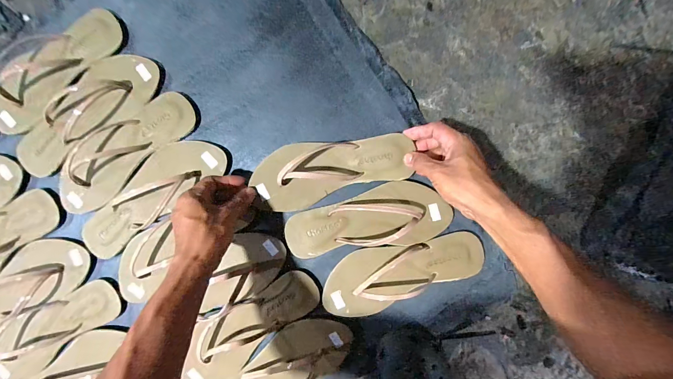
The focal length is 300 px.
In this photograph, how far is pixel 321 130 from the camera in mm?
448

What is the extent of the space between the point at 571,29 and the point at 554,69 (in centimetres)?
6.2

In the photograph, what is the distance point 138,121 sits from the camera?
0.43 metres

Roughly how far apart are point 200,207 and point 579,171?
1.713ft

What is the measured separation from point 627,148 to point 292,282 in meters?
0.52

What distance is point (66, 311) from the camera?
456mm

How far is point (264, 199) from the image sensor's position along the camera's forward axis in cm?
42.9

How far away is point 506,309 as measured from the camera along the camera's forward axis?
450 millimetres

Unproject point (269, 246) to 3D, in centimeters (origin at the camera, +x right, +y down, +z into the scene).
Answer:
(-9.9, 8.4, 43.9)

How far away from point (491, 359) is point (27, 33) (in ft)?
2.83

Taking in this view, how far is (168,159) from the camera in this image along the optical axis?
1.430ft

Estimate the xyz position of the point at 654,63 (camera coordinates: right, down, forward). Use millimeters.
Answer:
(454, -179, 425)

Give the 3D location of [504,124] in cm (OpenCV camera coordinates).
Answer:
(24.9, -9.7, 44.0)

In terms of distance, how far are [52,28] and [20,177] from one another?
23.1cm

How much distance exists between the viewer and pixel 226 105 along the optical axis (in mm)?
448

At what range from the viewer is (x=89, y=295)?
1.478 ft

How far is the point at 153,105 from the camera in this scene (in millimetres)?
435

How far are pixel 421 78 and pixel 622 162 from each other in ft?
1.02
